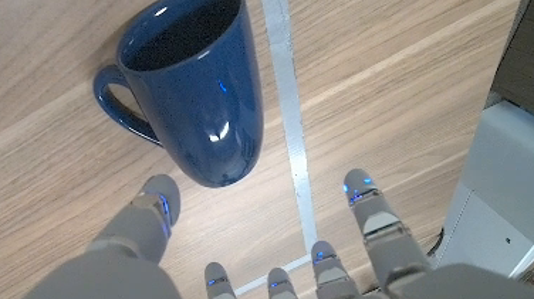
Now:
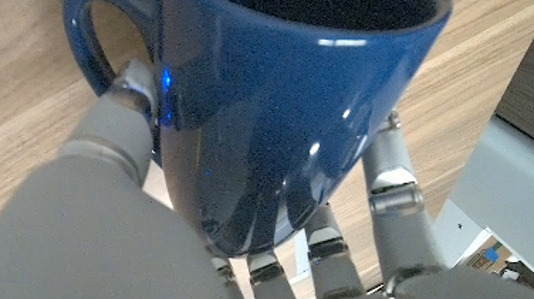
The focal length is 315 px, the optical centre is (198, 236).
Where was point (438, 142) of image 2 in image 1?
[432, 126]
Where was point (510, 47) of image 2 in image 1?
[488, 35]
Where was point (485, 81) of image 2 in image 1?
[469, 67]
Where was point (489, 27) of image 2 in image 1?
[460, 18]
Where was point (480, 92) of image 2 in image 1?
[467, 78]
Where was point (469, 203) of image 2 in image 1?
[518, 216]
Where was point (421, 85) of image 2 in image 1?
[402, 70]
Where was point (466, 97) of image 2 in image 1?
[452, 82]
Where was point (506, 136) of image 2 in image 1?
out of view
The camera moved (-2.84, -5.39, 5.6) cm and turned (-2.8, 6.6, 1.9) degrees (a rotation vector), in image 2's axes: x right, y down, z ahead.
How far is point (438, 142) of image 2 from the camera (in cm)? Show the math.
Same point in image 1: (432, 126)
Lens distortion: small, but non-square pixels can throw off triangulation
Estimated depth ≈ 33.3 cm
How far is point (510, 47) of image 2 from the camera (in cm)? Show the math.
Same point in image 1: (488, 35)
Lens distortion: small, but non-square pixels can throw off triangulation
Estimated depth ≈ 26.7 cm
